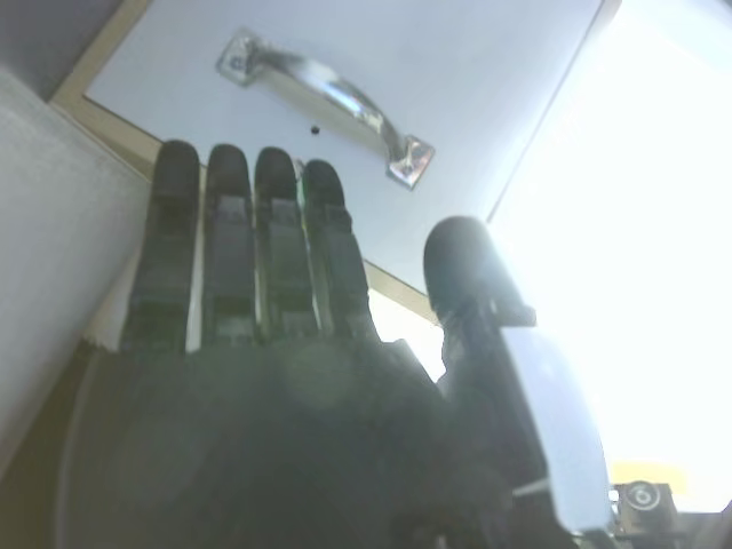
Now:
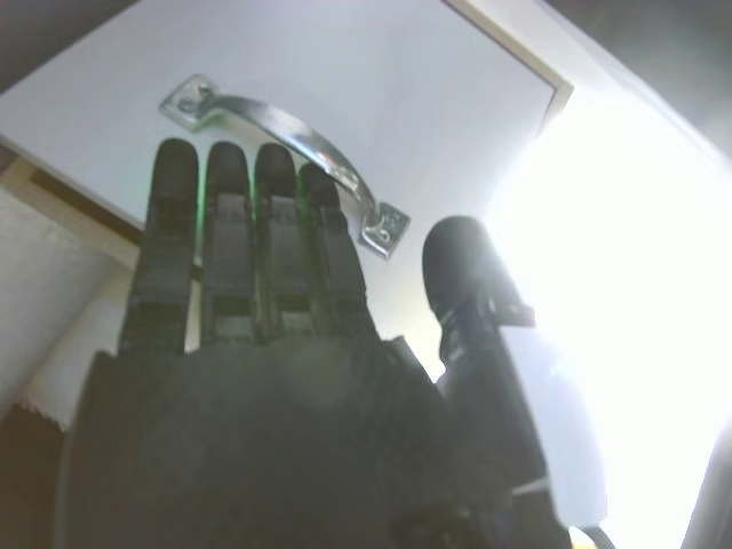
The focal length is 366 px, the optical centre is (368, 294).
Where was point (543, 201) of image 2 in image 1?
[594, 127]
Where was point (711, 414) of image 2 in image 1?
out of view
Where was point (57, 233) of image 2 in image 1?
[108, 164]
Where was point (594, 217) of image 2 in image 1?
[649, 144]
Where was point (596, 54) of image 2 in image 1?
out of view
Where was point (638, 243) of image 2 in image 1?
[698, 171]
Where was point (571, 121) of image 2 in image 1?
[625, 38]
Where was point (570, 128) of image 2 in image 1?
[623, 46]
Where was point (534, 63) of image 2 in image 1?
out of view
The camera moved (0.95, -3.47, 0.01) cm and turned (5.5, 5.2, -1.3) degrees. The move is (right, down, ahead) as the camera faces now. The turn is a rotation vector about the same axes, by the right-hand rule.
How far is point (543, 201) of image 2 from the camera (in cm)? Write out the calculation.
In image 1: (594, 127)
Lens distortion: too large to triangulate
Estimated depth ≈ 48.8 cm
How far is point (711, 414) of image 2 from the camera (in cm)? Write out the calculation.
In image 1: out of view, so can't triangulate
Estimated depth ≈ 51.9 cm
